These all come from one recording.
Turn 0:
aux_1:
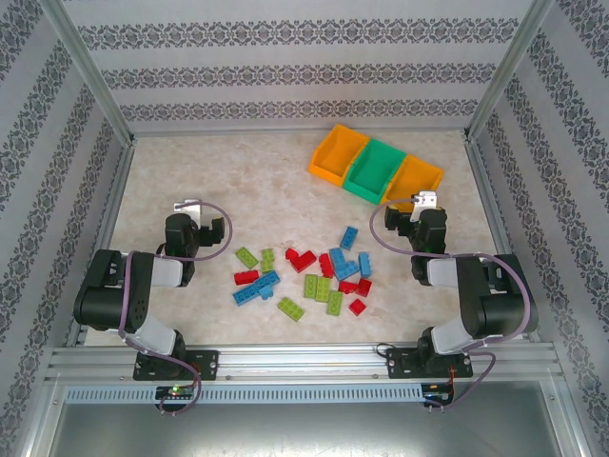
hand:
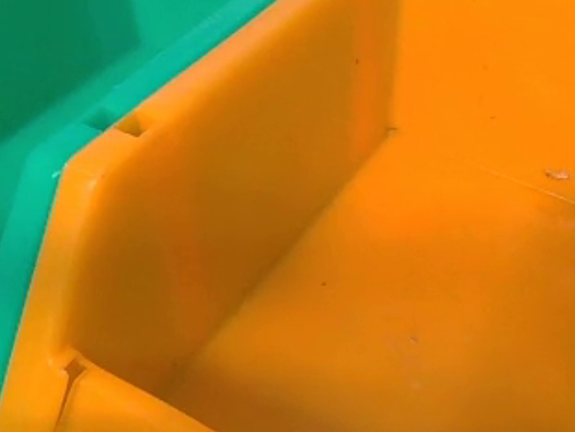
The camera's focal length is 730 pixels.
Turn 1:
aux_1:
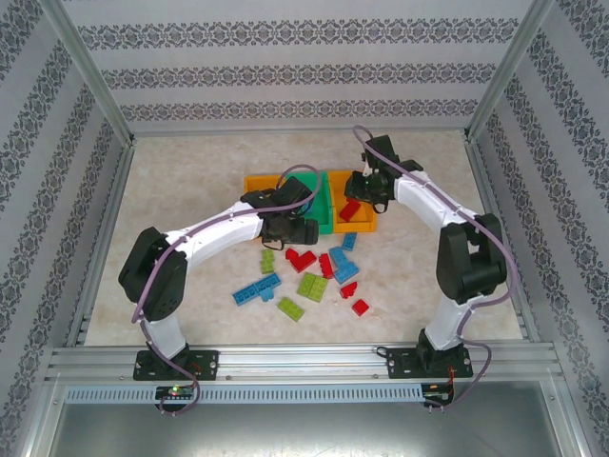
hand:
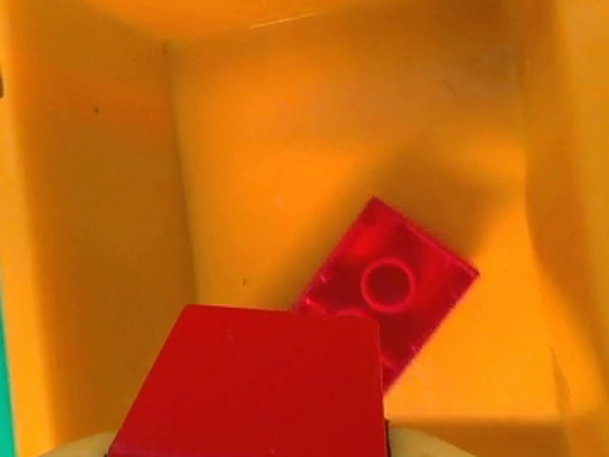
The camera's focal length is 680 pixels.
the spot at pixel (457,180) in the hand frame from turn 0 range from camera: 25.5 cm
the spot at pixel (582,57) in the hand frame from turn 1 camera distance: 10.7 cm
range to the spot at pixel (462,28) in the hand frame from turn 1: 18.3 cm
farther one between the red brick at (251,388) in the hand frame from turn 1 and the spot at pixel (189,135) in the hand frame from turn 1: The spot at pixel (189,135) in the hand frame from turn 1
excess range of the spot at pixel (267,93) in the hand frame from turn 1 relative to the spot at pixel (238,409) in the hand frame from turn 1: 11.3 cm
